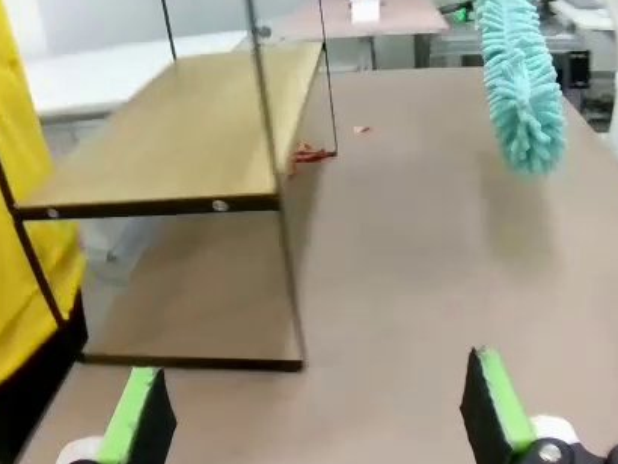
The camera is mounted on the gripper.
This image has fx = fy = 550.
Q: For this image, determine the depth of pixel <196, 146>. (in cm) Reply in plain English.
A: About 41.3 cm.
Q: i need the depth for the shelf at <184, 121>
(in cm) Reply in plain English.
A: Close to 46.6 cm.
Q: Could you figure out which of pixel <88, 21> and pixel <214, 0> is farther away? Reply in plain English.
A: Pixel <214, 0> is further.
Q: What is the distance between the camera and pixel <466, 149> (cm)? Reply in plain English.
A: Maybe 72.7 cm.
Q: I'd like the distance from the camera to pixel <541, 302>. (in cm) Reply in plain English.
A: Somewhere near 46.1 cm.
